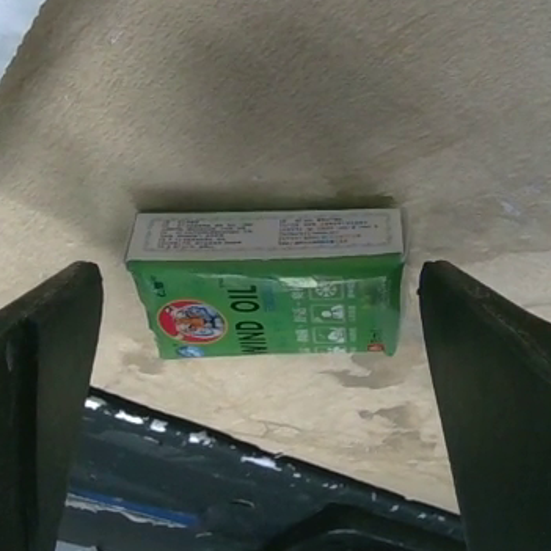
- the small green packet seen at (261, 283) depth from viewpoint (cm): 14
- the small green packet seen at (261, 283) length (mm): 54
